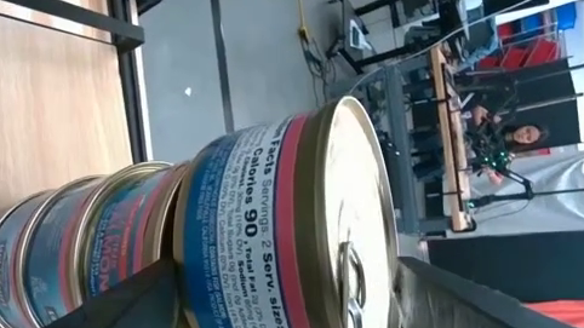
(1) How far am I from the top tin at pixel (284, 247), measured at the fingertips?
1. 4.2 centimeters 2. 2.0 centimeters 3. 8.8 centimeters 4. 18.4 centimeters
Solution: 2. 2.0 centimeters
